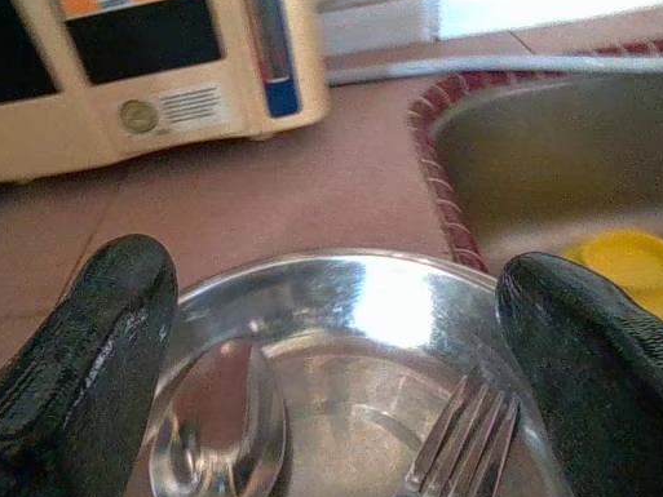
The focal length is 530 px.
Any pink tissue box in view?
no
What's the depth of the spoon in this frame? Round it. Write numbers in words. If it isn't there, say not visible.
sixteen centimetres
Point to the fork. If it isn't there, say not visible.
452,460
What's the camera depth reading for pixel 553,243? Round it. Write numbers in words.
forty-three centimetres
